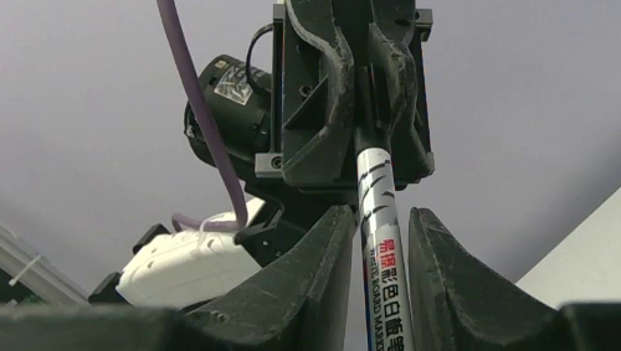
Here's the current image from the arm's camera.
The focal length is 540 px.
* **farther one between the surface at (138,68) and the surface at (437,257):** The surface at (138,68).
* **the surface at (340,103) observed depth:** 0.171 metres.
* **viewer distance to the surface at (123,26):** 0.764 metres.
* **the surface at (446,328)/the surface at (117,238) closer to camera:** The surface at (446,328).
* **straight-line distance the surface at (123,26) to the surface at (117,238):** 0.309 metres.
* **measured distance the surface at (446,328) to the surface at (114,25):** 0.779 metres.
